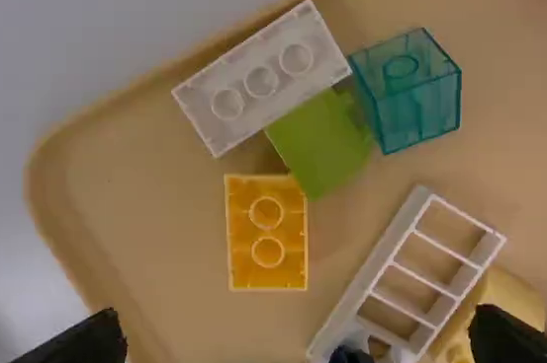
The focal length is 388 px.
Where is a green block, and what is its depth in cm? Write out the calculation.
Location: (318, 146)
Opposite edges: (302, 104), (349, 178)
Size in the image = sqrt((349 - 302)^2 + (178 - 104)^2) = 88 px
Real size: about 3.2 cm
Distance from the camera = focal length * real size / size in the image = 388 * 3.2 / 88 = 14.1 cm
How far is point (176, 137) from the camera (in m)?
0.171
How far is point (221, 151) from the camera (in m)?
0.158
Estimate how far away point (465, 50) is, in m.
0.161
